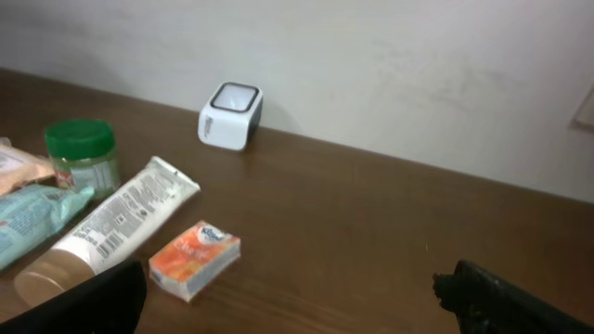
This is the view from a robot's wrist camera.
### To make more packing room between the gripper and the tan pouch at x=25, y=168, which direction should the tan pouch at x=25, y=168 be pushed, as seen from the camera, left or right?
Left

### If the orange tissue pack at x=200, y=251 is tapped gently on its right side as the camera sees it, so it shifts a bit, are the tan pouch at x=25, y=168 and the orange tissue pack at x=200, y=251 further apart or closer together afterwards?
Closer together

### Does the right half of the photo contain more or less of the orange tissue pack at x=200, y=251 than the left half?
Less

